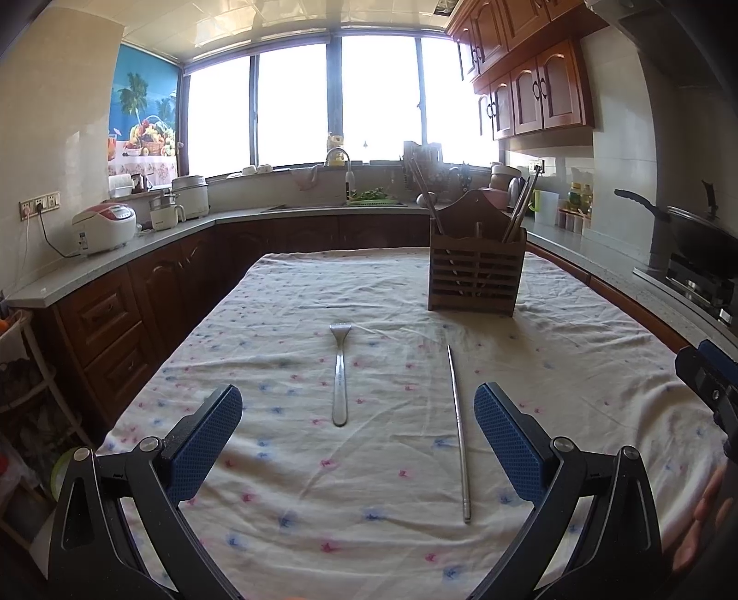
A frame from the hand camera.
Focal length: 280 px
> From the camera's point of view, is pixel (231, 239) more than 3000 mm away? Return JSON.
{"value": false}
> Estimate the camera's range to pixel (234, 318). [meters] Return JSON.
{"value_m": 0.416}
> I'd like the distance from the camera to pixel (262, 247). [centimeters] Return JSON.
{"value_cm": 149.6}
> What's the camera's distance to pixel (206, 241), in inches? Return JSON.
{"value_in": 54.3}
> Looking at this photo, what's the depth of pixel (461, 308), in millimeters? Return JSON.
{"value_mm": 425}
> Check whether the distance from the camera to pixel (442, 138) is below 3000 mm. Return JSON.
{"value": true}
